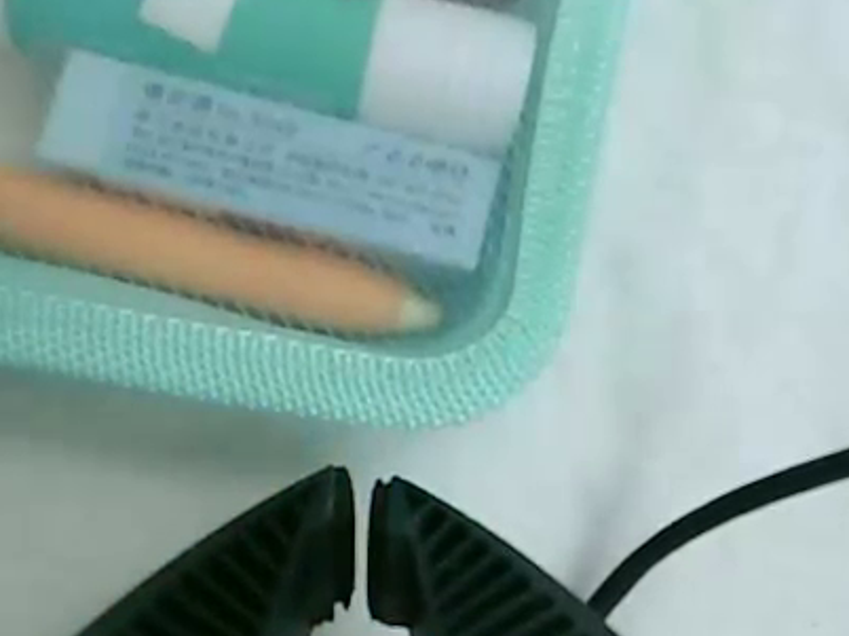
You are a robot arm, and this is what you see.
What's your best estimate of how long the pale blue eraser @ (275,155) is?
A. 4 inches B. 9 inches C. 3 inches D. 6 inches
C.
i need the depth for the pale blue eraser @ (275,155)
A. 4 inches B. 2 inches C. 6 inches
C.
Give me the depth of the teal-and-white glue stick @ (212,7).
A. 6 inches B. 3 inches C. 2 inches
A.
So how far away from us is the yellow pencil @ (87,231) in this picture?
A. 6 inches B. 3 inches C. 26 inches D. 13 inches
A.
